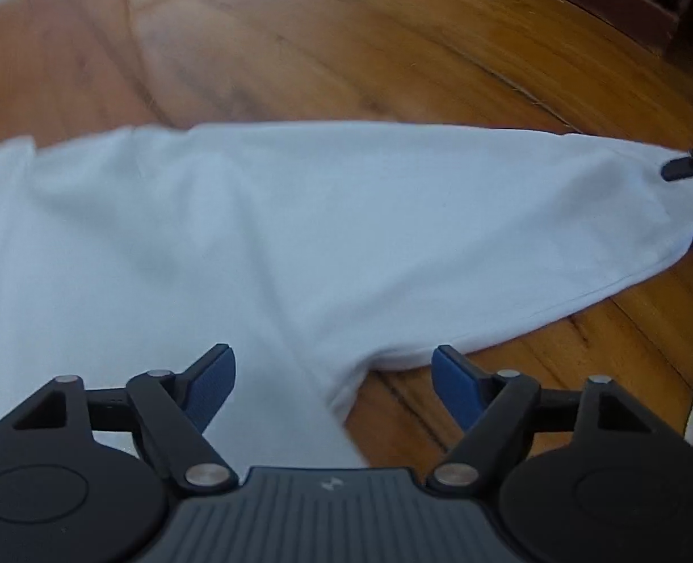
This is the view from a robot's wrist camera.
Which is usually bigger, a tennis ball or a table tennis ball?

A tennis ball is usually bigger than a table tennis ball.

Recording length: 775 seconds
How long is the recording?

The recording is 775 seconds long.

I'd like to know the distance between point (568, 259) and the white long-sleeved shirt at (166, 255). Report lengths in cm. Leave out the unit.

21.4

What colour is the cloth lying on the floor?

White

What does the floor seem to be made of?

Wood

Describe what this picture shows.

A garment with a sleeve stretched out to the right lies on the floor, with a dark two-fingered gripper in front of it.

